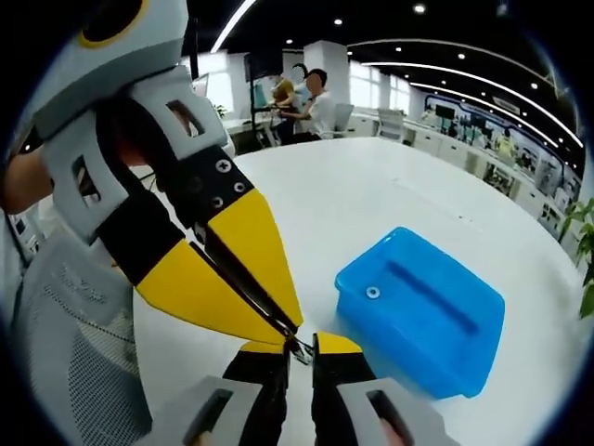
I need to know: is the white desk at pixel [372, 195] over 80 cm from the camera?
nope

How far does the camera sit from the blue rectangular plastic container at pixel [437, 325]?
16.1 cm

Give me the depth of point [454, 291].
16.9 cm

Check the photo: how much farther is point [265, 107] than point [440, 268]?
135.0 cm

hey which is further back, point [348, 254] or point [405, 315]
point [348, 254]

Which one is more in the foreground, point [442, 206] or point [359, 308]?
point [359, 308]

